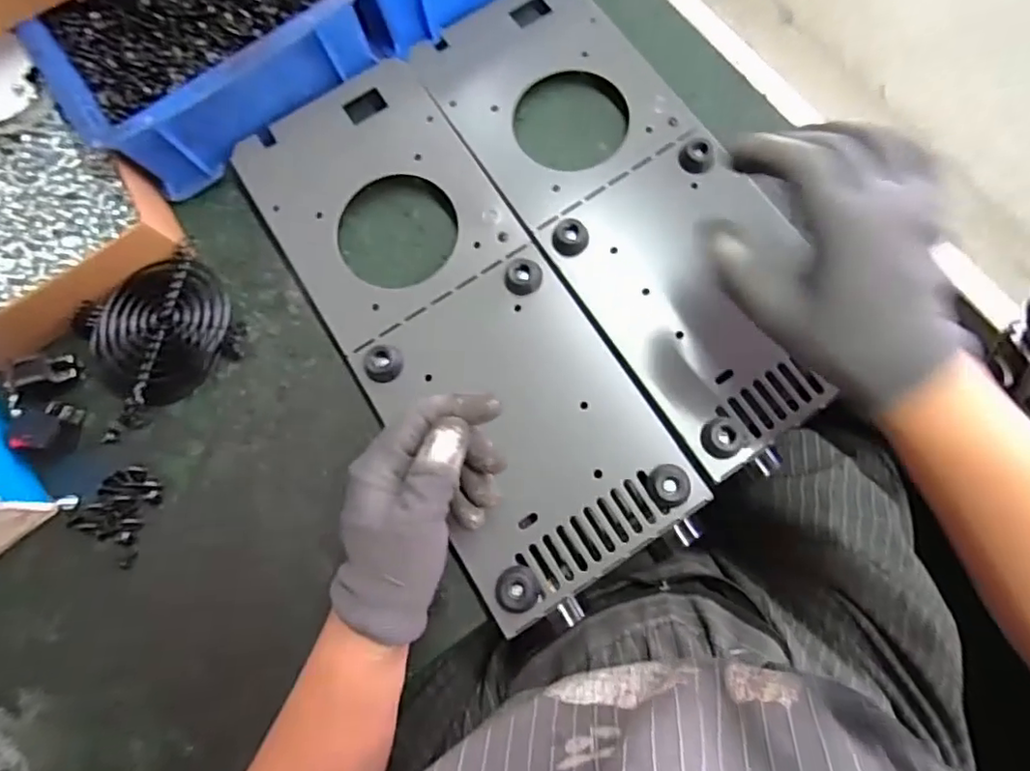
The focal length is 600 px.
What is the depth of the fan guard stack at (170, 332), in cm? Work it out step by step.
Endpoints: (188, 246), (104, 441)
Actual size ≈ 14.7 cm
Size in pixels = √((188 - 104)² + (441 - 246)²) = 212 px
Depth = focal length · actual size / size in pixels = 600 · 14.7 / 212 = 41.6 cm
